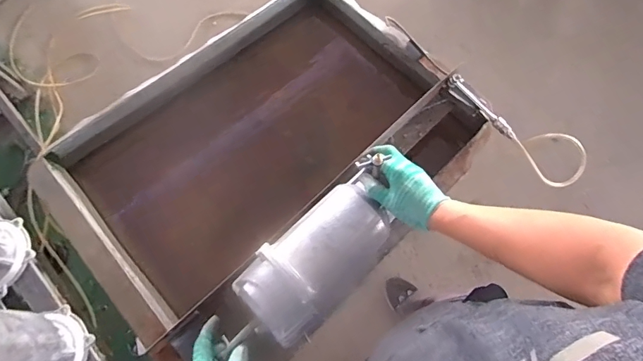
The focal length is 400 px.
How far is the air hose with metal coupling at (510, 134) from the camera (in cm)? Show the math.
Endpoints: (455, 73), (570, 185)
Real size: about 34.2 cm
Size in the image = sqrt((570 - 455)^2 + (185 - 73)^2) = 161 px
Distance = focal length * real size / size in the image = 400 * 34.2 / 161 = 85.0 cm
